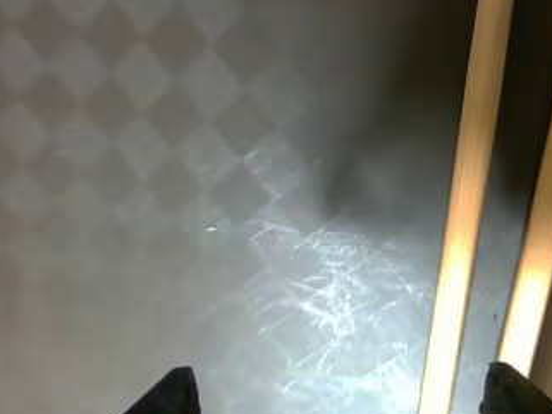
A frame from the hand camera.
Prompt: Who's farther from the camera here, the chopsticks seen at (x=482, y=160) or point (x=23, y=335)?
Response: Point (x=23, y=335).

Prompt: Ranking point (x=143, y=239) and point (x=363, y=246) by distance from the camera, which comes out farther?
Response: Point (x=143, y=239).

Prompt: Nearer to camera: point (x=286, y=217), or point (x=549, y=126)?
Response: Point (x=549, y=126).

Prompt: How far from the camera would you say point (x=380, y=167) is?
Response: 0.127 meters.

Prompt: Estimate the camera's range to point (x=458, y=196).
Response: 0.117 meters.

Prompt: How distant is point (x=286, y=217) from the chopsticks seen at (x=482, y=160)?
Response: 0.049 meters.

